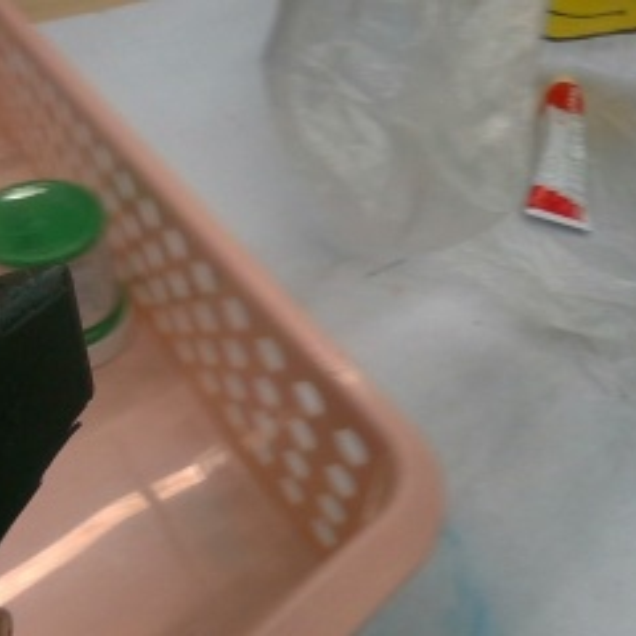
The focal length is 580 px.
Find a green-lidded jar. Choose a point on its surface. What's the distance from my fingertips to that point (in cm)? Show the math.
Where the fingertips would meet: pixel (370, 293), depth ≈ 10.8 cm
Green-lidded jar: pixel (38, 221), depth ≈ 17.3 cm
Forward = object depth − fingertip depth = 17.3 − 10.8 = 6.5 cm
Right of the fingertips ≈ -9.8 cm
Down from the fingertips ≈ -2.5 cm
Total distance = √(forward² + right² + down²) = √(6.5² + (-9.8)² + (-2.5)²) = 12.0 cm
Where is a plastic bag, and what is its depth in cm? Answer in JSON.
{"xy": [377, 139], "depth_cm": 30.9}
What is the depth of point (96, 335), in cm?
19.7
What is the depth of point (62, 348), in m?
0.076
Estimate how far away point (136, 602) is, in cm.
16.1
